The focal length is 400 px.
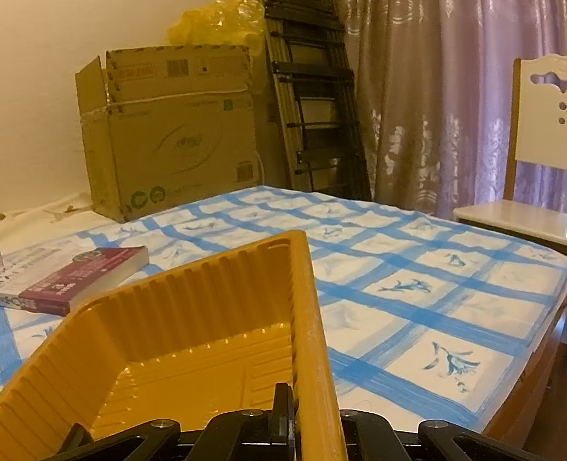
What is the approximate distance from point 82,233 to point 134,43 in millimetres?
811

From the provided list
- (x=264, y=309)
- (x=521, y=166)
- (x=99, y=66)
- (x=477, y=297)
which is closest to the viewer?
(x=264, y=309)

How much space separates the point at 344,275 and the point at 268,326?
0.207m

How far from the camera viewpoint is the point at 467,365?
0.965 feet

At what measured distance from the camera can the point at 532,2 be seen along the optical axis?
1.105 meters

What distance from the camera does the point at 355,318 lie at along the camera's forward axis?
1.265 feet

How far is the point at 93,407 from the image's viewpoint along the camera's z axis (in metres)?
0.247

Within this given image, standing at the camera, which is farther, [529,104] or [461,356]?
[529,104]

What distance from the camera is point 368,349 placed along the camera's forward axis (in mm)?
331

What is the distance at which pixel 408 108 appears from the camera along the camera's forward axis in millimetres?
1612

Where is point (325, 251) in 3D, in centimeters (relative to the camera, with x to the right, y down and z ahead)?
(6.0, 3.0, 58.7)

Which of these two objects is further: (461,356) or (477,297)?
(477,297)

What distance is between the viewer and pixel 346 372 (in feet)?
0.991

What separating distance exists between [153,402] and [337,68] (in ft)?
5.772

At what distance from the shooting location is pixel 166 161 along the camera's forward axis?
0.921 m

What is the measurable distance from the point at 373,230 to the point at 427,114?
43.11 inches

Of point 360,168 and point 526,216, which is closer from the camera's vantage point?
point 526,216

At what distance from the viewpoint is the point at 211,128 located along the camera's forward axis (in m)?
0.982

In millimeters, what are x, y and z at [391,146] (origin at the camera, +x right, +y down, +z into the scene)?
(465, -377, 1724)

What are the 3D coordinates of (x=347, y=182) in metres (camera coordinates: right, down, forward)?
(0.296, -0.229, 1.897)

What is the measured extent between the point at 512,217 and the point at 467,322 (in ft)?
2.641

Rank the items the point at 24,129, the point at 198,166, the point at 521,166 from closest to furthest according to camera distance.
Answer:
the point at 198,166 → the point at 24,129 → the point at 521,166

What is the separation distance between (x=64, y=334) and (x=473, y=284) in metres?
0.426
